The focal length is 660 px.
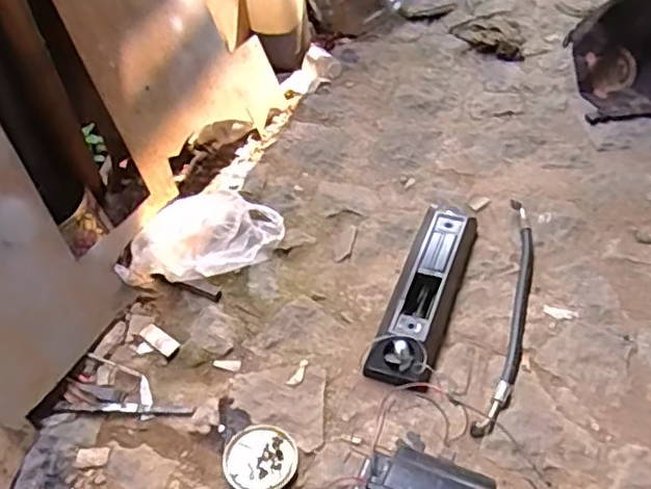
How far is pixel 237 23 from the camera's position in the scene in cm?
164.7

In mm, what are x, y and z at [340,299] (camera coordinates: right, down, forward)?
(27, 98, 1185)

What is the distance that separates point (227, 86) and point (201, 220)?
0.383 m

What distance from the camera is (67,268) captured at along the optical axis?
1074mm

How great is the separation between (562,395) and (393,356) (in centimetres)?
26.7

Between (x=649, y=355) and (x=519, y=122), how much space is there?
642 mm

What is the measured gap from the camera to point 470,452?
97.8 centimetres

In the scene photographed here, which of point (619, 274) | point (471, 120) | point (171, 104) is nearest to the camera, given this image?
point (619, 274)

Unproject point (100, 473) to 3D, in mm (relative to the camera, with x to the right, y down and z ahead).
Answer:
(-331, 337, 970)

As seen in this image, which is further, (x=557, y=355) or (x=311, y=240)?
(x=311, y=240)

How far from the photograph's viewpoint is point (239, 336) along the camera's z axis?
3.692 ft

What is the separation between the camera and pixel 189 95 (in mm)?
1363

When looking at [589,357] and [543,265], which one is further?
[543,265]

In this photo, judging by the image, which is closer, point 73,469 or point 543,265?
point 73,469

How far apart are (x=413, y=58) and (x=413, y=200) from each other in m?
0.529

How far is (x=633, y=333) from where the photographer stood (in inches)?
43.24

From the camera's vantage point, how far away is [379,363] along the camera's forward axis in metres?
1.049

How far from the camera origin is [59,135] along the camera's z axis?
1.240m

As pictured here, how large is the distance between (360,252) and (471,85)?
61.2 cm

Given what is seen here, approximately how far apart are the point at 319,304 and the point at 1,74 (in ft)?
2.205

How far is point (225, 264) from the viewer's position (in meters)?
1.225

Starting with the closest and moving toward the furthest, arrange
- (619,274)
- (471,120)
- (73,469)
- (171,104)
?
(73,469), (619,274), (171,104), (471,120)

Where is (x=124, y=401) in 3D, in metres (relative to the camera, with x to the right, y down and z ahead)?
(-0.320, 0.249, 1.050)
